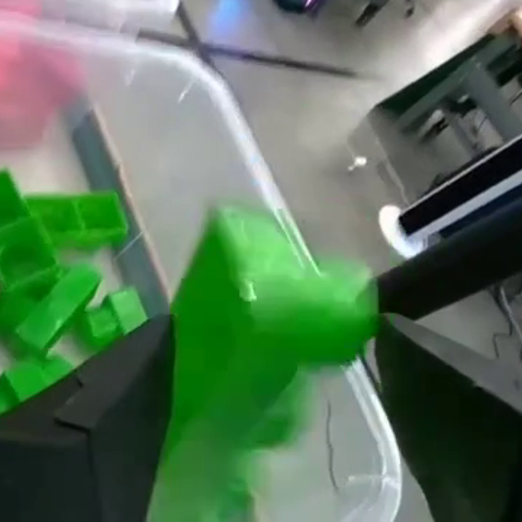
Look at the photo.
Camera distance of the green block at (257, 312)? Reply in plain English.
Looks like 4 inches.

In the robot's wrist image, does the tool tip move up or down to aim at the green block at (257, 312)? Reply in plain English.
Go up.

